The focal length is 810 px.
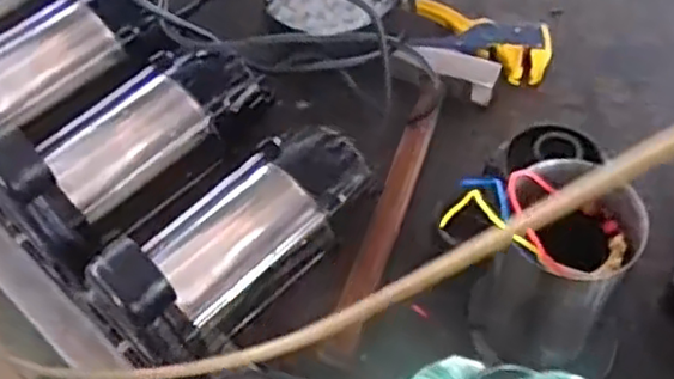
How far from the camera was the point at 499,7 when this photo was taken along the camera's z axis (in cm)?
85.8

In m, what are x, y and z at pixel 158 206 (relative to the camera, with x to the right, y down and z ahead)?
(-0.154, 0.014, 0.707)

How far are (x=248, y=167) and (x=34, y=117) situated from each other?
206mm

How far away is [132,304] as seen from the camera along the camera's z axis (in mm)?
527

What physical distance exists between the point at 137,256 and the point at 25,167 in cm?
11.8

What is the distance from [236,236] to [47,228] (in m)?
0.139

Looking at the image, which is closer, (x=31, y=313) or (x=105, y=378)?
(x=105, y=378)

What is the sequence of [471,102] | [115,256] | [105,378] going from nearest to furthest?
1. [115,256]
2. [105,378]
3. [471,102]

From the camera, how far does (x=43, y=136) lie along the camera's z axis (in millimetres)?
695

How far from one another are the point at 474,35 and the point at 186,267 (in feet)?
1.253

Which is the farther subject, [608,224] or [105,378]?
[105,378]

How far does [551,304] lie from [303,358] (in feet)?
0.655

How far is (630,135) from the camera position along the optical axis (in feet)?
2.543

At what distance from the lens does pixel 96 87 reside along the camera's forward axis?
0.720 metres

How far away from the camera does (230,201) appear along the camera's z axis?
2.107ft

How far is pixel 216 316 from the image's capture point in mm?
615

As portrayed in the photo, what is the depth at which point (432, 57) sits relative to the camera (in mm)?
759

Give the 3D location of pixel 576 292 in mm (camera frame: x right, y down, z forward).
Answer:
(158, 68, 531)

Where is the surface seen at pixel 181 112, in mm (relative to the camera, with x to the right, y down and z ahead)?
(-131, -64, 688)

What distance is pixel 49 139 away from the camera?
684 mm

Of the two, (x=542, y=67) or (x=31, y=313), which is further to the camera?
(x=542, y=67)

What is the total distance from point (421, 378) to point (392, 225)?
1.027ft

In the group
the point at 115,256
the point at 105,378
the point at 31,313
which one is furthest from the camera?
the point at 31,313
